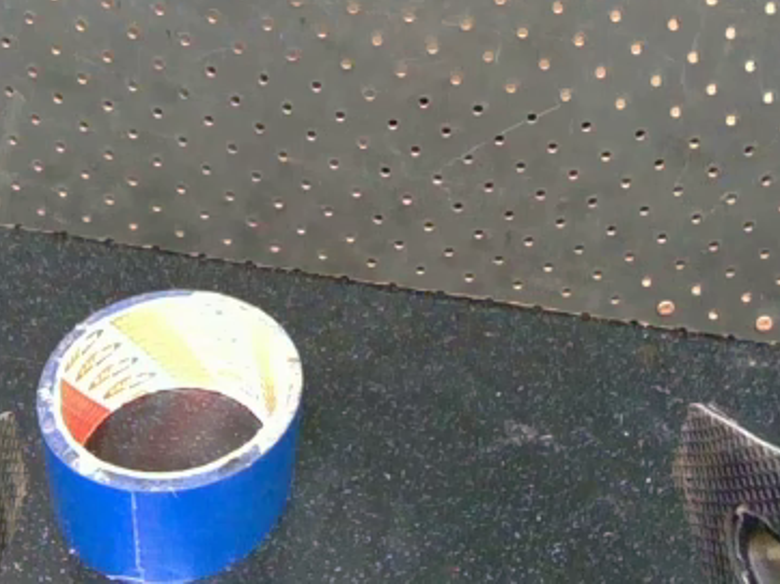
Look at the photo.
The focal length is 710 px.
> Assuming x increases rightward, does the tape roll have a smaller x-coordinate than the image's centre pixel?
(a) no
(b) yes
(b)
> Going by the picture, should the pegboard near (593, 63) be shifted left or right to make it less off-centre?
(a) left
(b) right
(a)
